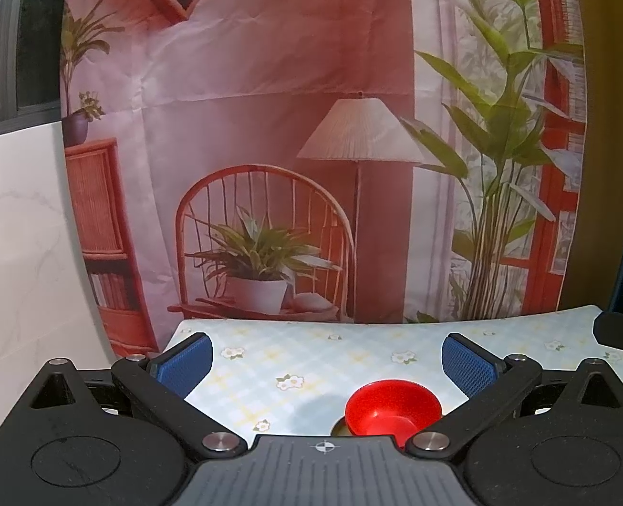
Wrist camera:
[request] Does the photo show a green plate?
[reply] Nope.
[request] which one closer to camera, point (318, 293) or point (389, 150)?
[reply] Point (389, 150).
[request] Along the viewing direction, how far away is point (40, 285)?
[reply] 27.5 inches.
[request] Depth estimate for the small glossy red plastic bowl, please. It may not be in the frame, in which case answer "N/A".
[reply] 17.5 inches.
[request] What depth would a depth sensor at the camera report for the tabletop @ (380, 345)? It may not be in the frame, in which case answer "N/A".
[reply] 23.6 inches.
